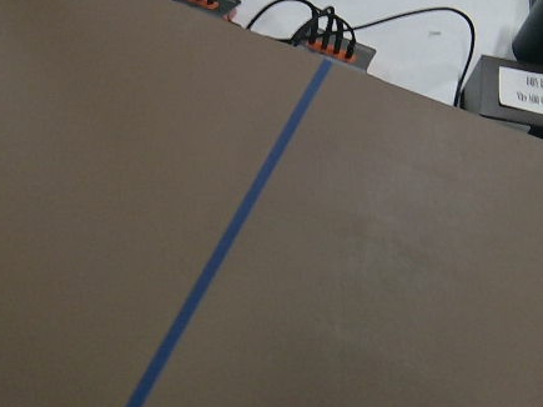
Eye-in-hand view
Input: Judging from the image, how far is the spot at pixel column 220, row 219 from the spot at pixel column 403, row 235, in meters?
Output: 0.143 meters
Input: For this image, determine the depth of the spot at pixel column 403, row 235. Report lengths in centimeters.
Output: 45.0 centimeters
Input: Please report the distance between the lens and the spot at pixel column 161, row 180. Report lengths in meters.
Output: 0.460 meters
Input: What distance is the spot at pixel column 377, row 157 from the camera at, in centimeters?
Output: 47.5 centimeters
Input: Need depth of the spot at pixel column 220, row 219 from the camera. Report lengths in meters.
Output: 0.449 meters
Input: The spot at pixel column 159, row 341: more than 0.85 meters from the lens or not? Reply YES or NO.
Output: NO
